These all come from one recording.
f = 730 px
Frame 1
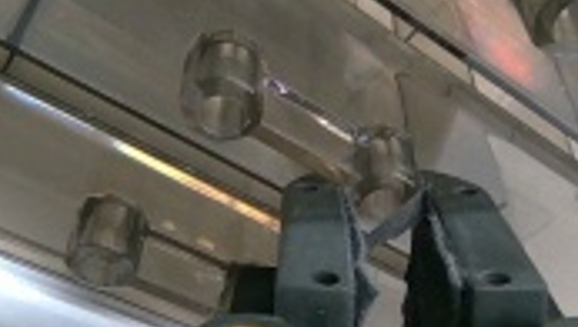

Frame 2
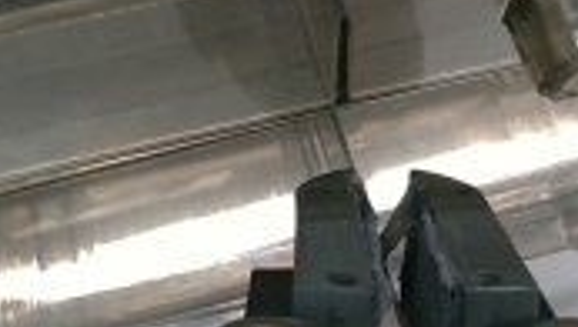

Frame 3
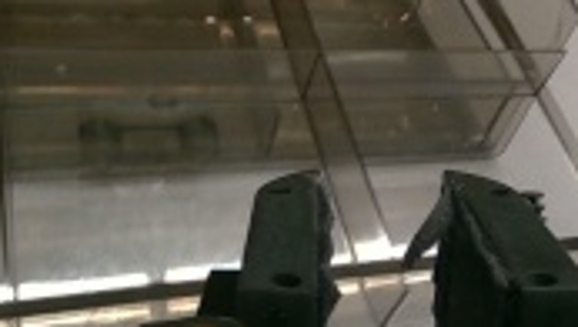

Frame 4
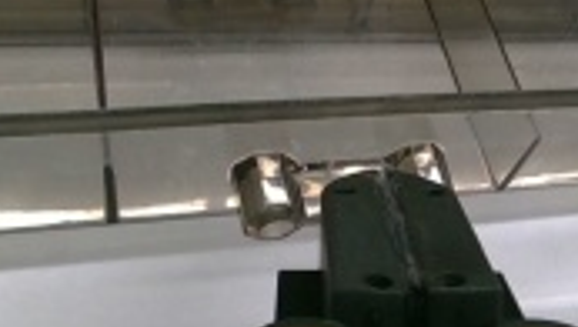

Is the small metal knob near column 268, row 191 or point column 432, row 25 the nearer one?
the small metal knob near column 268, row 191

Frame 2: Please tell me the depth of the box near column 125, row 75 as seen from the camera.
77 millimetres

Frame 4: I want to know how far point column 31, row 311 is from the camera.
141 millimetres

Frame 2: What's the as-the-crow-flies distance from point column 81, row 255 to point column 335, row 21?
99 millimetres

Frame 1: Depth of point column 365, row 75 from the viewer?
96 millimetres

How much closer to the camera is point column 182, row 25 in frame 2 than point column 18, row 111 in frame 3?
107 millimetres

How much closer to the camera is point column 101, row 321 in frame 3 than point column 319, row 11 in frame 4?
78 millimetres

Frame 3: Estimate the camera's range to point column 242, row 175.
206 millimetres

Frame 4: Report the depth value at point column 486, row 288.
78 millimetres

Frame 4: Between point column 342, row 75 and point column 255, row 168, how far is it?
93 millimetres

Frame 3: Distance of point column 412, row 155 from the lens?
227 millimetres

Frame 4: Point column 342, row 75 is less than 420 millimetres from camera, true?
yes

